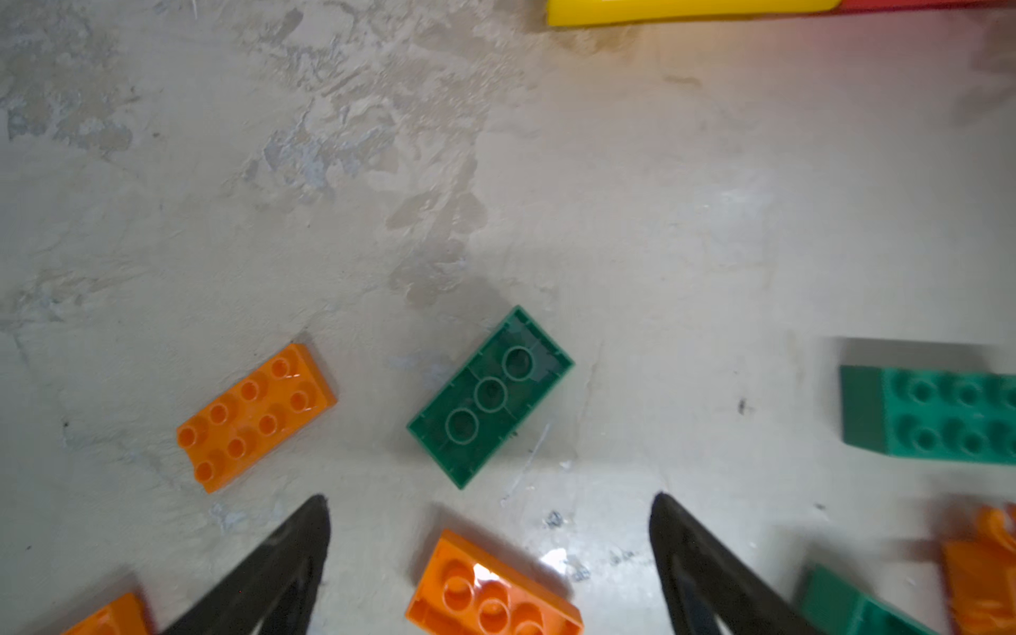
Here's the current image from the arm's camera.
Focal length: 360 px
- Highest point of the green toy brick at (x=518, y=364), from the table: 22 mm
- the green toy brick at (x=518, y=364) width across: 31 mm
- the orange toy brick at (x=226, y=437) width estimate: 32 mm
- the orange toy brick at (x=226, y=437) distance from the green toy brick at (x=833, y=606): 250 mm
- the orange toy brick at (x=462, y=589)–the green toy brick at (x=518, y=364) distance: 89 mm
